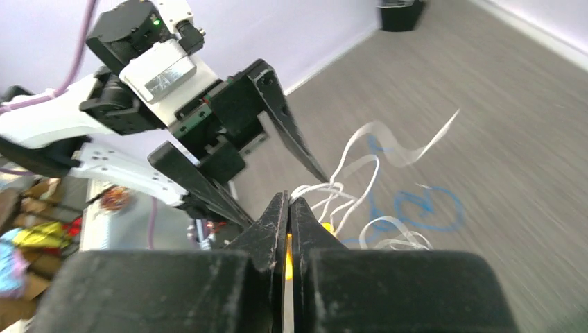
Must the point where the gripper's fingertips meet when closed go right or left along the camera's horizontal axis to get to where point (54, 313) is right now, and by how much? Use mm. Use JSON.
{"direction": "left", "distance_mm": 22}

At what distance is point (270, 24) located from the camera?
0.75 metres

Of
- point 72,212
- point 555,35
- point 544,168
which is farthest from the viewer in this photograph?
point 72,212

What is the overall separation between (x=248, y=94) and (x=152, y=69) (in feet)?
0.27

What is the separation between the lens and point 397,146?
23.95 inches

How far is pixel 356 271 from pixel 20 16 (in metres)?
0.82

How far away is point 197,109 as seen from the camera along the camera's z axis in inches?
9.68

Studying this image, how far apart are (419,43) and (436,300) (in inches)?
30.86

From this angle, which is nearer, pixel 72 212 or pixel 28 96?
pixel 28 96

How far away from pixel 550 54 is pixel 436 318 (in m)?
0.72

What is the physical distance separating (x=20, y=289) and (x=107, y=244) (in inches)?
81.02

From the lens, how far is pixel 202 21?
27.22 inches

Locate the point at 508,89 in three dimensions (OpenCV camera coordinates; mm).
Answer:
(398, -146, 554)

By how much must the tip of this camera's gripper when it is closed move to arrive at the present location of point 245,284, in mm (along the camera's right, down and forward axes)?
(-3, -1, -110)

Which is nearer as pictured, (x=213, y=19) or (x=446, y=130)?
(x=446, y=130)

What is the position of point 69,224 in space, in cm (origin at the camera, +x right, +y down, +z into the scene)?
(-182.9, 46.0, 240.0)

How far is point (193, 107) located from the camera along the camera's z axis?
24.8 centimetres

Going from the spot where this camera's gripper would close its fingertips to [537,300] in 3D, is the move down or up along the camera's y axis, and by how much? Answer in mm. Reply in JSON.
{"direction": "down", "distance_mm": 166}

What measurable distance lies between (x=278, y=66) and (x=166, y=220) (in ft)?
1.75

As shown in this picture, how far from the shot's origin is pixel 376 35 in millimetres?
776

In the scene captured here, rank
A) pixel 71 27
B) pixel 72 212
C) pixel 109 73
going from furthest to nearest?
1. pixel 72 212
2. pixel 71 27
3. pixel 109 73

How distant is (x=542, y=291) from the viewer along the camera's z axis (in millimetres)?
410

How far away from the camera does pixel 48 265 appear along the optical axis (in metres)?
2.27

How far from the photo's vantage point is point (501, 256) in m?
0.45

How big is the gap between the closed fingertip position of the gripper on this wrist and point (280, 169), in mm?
575

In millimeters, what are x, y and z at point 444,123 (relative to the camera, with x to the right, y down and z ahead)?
(290, -85, 583)

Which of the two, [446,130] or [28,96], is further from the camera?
[446,130]
